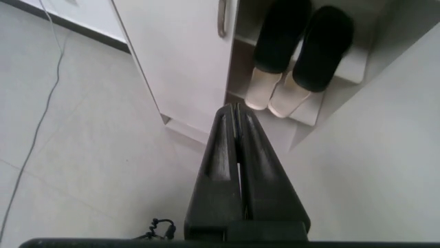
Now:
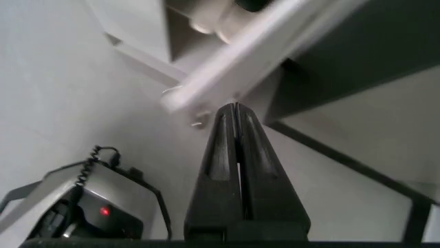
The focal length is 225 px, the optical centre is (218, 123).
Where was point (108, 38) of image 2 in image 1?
[161, 118]
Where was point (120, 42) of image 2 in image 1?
[171, 120]
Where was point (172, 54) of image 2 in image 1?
hidden
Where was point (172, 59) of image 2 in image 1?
hidden
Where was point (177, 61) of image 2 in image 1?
hidden
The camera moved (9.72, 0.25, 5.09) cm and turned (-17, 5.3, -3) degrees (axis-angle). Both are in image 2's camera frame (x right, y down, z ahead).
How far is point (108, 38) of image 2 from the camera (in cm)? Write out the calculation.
Match in image 1: (161, 118)
Lens distortion: small
Without the rotation = (161, 118) rotated by (17, -5.3, 3) degrees = (136, 44)
Shift in x = 136 - 108 = 28 px
Pixels from centre = 136 - 218 = -82 px
Depth = (focal length · move right - pixels from centre · move ahead) / shift = (225 · 9.72 - (-82) · 5.09) / 28 = (2187 - (-417.38)) / 28 = 2604.38 / 28 = 93.0 cm
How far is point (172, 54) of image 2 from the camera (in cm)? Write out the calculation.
Match in image 1: hidden, so can't triangulate
Depth ≈ 78.3 cm
